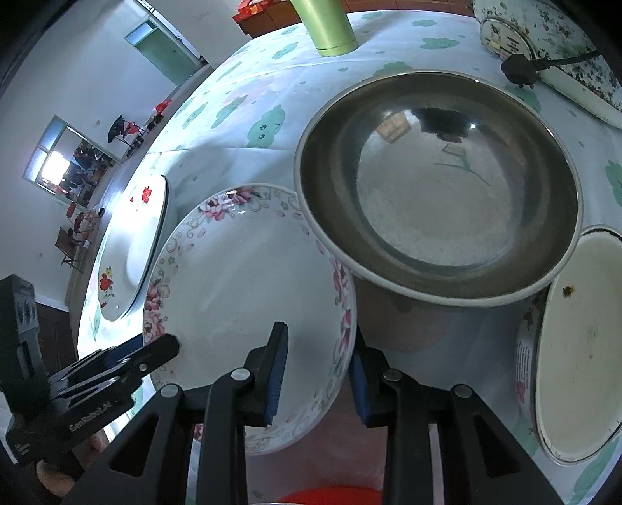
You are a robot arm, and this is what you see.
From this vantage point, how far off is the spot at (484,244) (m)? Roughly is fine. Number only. 0.08
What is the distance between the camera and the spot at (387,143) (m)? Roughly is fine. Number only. 0.11
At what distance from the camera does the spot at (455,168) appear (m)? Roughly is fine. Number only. 0.09
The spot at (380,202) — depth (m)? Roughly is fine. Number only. 0.10
